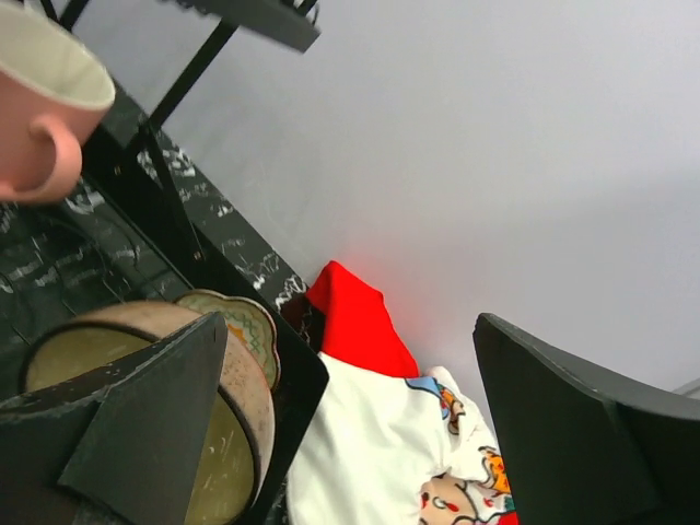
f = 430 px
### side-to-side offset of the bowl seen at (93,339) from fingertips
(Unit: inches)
Close to 4.5 in to the left.

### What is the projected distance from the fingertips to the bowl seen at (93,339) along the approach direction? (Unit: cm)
About 1.6 cm.

